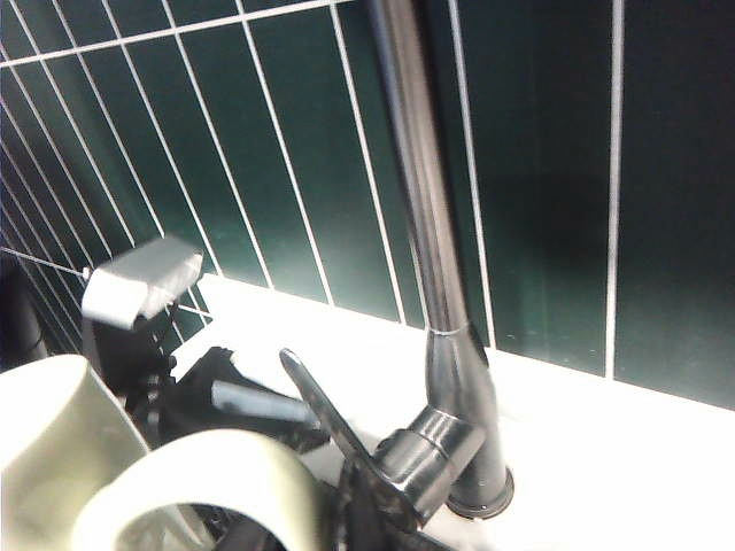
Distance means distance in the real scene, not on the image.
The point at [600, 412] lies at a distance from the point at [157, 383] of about 10.8 inches.
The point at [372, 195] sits 14.9 inches from the camera.
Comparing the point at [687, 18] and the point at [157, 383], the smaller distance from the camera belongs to the point at [687, 18].
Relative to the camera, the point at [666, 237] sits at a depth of 10.2 inches.
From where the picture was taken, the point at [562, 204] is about 11.4 inches away.
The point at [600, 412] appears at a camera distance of 13.5 inches.
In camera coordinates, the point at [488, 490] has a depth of 13.1 inches.
